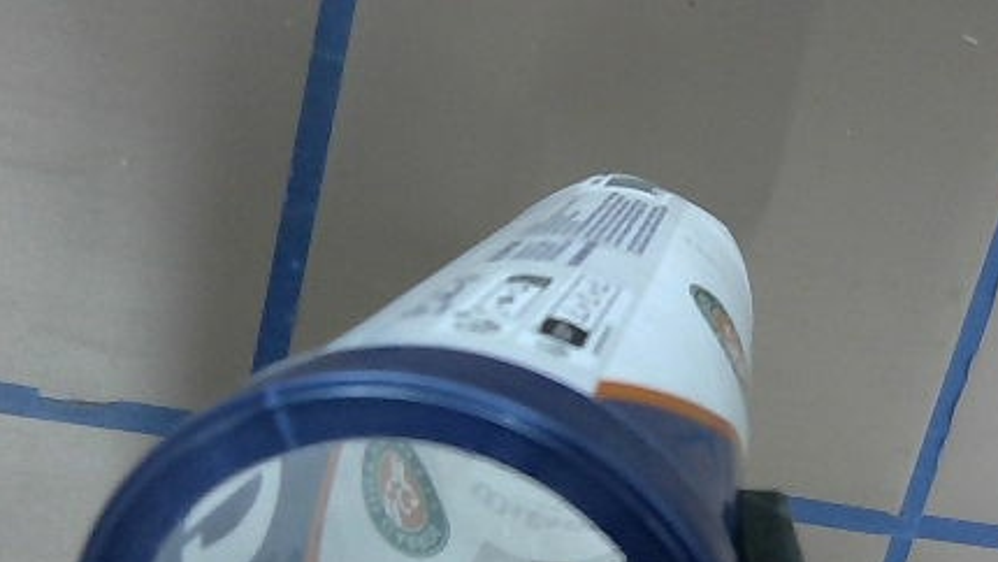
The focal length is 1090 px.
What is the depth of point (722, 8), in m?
0.346
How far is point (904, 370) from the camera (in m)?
0.399
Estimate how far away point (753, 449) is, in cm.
39.3
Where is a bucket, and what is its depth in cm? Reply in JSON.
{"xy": [528, 428], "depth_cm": 12.5}
